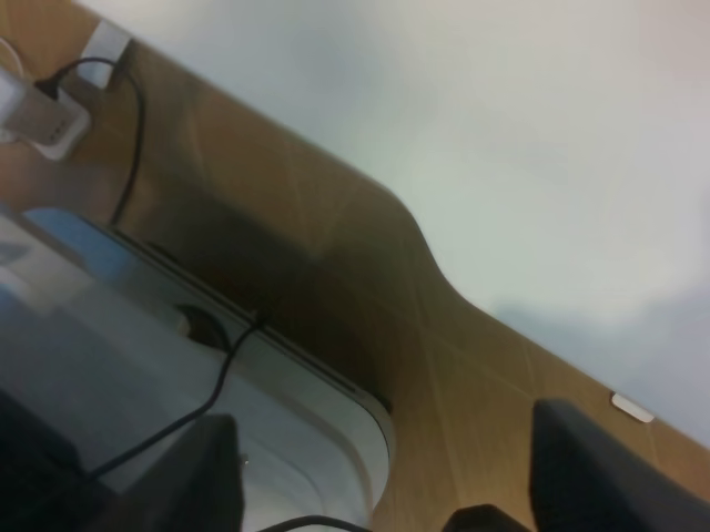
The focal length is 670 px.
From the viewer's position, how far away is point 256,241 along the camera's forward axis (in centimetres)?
123.7

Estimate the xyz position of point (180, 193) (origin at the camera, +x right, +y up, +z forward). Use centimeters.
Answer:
(-33.1, 14.8, 128.7)

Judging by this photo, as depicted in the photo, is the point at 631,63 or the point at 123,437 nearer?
the point at 631,63

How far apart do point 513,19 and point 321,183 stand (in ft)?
3.039

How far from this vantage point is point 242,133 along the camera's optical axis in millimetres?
1272

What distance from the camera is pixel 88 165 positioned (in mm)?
1335

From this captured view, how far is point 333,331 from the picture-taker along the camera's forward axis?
1185 millimetres

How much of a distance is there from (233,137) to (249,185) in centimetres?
10.0

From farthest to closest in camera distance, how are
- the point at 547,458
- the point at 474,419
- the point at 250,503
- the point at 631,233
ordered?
the point at 474,419, the point at 250,503, the point at 631,233, the point at 547,458

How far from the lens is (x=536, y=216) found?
301 millimetres

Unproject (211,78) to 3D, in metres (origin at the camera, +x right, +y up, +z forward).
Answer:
(-0.070, 0.096, 0.334)

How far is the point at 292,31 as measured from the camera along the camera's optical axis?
12.92 inches

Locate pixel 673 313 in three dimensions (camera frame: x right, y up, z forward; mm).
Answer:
(138, -18, 290)

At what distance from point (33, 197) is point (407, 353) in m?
0.812

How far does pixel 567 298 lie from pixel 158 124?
116.1 cm

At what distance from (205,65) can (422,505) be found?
95.7 cm

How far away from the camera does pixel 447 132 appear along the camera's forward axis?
1.019ft

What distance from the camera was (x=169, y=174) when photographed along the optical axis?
1.297 m

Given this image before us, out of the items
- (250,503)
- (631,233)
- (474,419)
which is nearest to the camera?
(631,233)

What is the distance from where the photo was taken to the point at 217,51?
0.334m

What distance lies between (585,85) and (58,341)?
0.434 meters

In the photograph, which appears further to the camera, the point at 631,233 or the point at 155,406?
the point at 155,406

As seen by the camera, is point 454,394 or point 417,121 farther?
point 454,394
